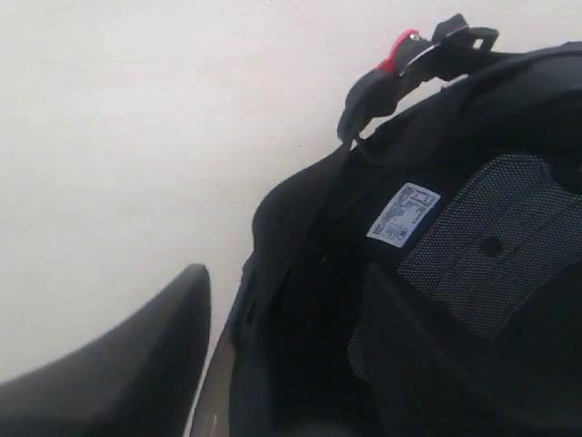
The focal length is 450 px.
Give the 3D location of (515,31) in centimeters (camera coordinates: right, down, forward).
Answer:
(15.4, -11.3, 30.8)

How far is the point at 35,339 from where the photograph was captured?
328 mm

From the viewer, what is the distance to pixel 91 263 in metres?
0.324

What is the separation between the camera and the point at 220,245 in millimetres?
320

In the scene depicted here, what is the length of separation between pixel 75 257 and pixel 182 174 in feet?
0.320

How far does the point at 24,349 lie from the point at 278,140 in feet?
0.784

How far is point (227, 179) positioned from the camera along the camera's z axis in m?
0.318

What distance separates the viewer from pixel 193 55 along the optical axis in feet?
1.030

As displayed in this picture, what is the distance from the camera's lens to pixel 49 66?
1.041 feet

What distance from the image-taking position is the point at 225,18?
0.312m

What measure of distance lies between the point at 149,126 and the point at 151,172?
33 mm

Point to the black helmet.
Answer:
(455,237)

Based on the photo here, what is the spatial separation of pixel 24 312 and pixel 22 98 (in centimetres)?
15.3

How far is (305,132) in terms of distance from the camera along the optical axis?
1.032ft

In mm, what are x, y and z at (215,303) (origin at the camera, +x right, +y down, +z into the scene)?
(-53, 75, 321)
